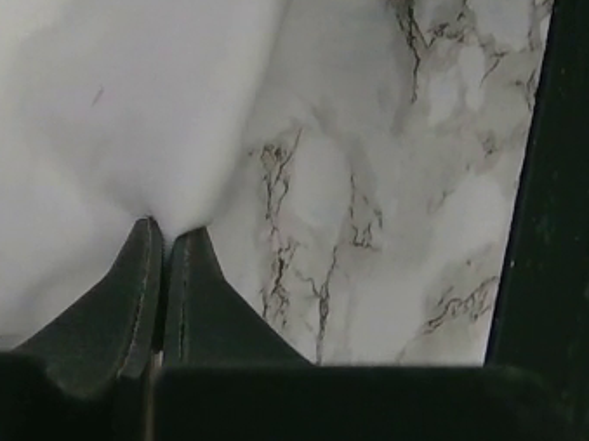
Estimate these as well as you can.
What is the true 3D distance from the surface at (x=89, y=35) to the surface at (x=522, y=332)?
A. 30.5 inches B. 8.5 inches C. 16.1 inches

B. 8.5 inches

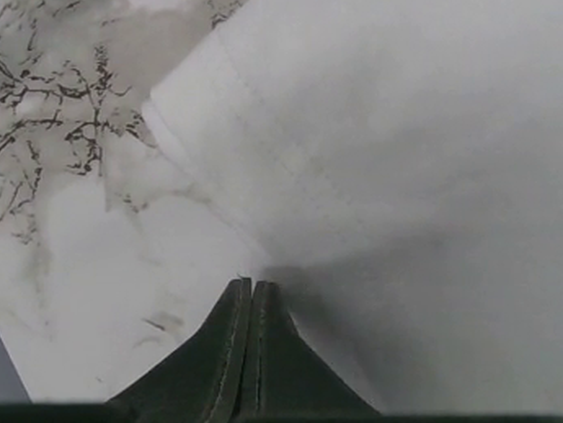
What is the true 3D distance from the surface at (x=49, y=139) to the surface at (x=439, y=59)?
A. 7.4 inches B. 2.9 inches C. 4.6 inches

C. 4.6 inches

